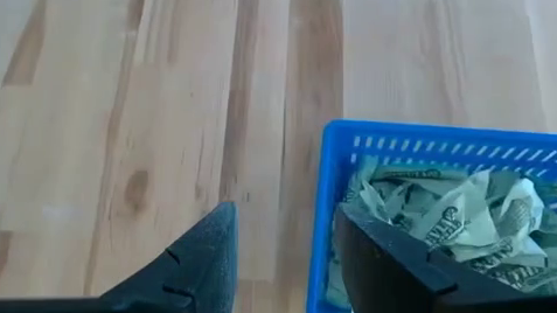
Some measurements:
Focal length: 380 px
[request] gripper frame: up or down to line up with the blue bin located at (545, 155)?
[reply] down
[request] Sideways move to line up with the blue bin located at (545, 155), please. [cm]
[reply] 15.2 cm to the right
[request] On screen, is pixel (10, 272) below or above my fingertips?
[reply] below
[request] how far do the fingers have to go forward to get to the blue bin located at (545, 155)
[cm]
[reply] 10.3 cm
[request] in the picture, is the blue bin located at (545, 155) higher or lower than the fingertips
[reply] higher
